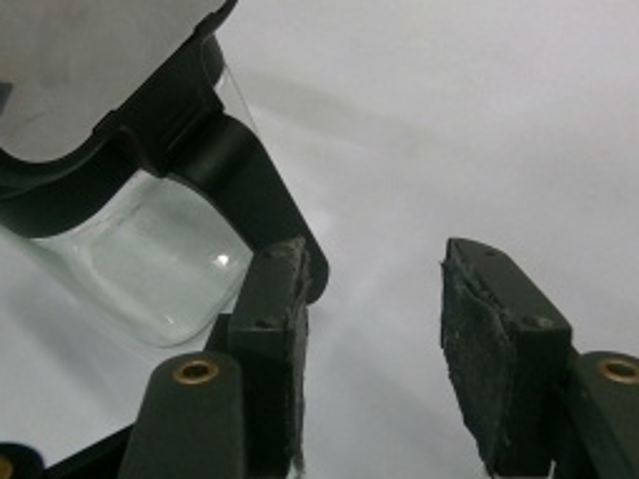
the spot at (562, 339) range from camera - 7.1cm.
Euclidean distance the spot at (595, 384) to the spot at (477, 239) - 11.1cm.
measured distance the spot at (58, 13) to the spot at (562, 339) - 8.6cm.
